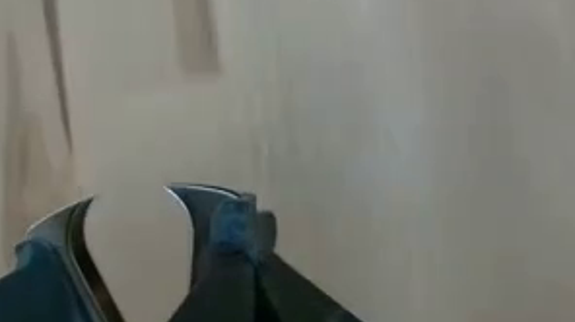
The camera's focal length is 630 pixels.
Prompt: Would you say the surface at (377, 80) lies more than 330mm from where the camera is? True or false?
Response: False.

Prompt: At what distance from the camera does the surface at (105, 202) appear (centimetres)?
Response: Around 16.4cm.

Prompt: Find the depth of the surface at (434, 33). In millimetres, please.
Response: Around 169mm.

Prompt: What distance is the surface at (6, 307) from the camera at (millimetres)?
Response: Around 117mm.

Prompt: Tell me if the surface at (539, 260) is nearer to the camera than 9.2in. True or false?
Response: True.

